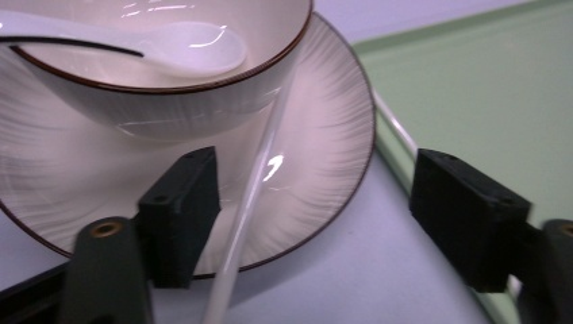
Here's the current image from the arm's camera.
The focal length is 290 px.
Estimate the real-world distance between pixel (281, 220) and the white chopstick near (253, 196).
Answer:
About 2.2 centimetres
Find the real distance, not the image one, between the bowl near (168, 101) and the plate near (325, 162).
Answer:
About 9.3 centimetres
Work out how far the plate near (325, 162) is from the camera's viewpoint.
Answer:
About 16.1 centimetres
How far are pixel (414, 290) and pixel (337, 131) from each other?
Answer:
About 9.5 centimetres
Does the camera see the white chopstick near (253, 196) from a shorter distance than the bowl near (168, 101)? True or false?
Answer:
False
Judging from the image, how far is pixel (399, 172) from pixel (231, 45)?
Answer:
About 12.4 centimetres
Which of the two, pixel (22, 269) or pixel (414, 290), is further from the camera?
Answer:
Pixel (414, 290)
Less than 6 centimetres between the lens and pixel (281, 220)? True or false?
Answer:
False
